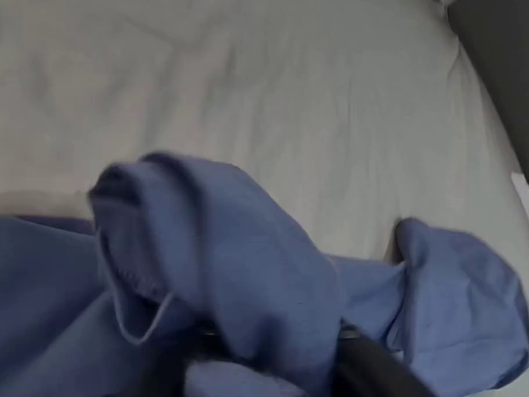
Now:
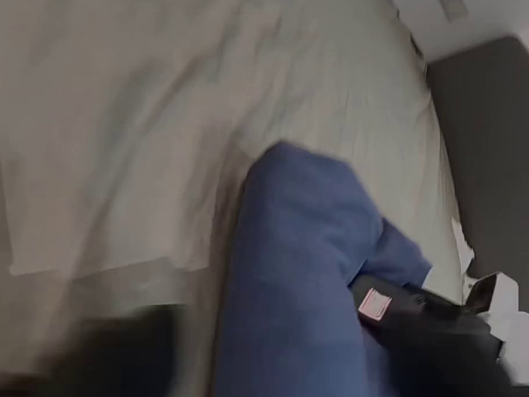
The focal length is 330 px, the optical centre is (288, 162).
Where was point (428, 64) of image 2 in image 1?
[447, 7]
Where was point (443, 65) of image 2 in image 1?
[463, 4]
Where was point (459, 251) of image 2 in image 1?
[525, 207]
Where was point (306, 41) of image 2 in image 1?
[278, 61]
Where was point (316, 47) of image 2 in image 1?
[294, 61]
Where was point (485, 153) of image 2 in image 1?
out of view
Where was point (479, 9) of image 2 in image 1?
out of view
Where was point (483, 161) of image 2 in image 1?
out of view
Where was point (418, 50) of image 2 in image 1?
out of view
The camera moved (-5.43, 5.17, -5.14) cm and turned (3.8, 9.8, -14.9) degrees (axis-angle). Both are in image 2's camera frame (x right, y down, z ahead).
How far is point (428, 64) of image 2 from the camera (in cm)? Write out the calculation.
Same point in image 1: (447, 7)
Lens distortion: too large to triangulate
Depth ≈ 148.7 cm
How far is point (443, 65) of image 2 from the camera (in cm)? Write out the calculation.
Same point in image 1: (463, 4)
Lens distortion: too large to triangulate
Depth ≈ 141.2 cm
